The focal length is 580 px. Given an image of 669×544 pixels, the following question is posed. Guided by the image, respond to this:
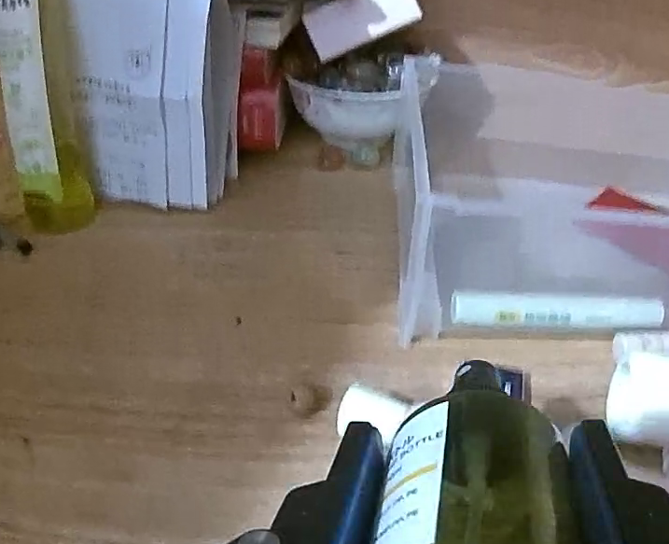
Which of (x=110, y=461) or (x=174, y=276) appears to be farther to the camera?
(x=174, y=276)

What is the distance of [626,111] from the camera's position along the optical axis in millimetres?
331

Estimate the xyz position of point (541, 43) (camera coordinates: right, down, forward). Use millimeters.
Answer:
(159, -188, 415)

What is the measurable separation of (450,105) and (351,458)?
288 mm

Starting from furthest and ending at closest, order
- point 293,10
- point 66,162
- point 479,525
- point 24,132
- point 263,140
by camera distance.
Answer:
1. point 263,140
2. point 293,10
3. point 66,162
4. point 24,132
5. point 479,525

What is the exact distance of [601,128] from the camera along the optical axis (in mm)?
341

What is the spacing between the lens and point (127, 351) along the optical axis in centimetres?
25.3

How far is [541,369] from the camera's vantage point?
244 mm

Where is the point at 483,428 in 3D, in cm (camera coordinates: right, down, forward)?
(2.6, 2.8, 9.7)

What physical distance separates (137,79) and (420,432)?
0.262m

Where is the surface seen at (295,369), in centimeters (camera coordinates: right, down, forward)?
(-1.8, 4.1, 24.6)

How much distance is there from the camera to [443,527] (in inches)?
2.99

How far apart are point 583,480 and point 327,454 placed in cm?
13.7

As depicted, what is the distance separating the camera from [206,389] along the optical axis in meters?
0.237

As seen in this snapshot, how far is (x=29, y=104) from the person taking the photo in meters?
0.273

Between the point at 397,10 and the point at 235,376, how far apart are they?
246mm

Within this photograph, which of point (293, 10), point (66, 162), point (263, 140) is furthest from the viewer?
point (263, 140)

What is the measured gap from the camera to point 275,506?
0.195 m

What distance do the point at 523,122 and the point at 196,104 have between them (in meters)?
0.202

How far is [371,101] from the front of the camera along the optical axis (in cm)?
34.7

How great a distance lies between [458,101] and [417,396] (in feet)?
0.639

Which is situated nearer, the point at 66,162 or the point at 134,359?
the point at 134,359

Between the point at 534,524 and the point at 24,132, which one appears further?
the point at 24,132
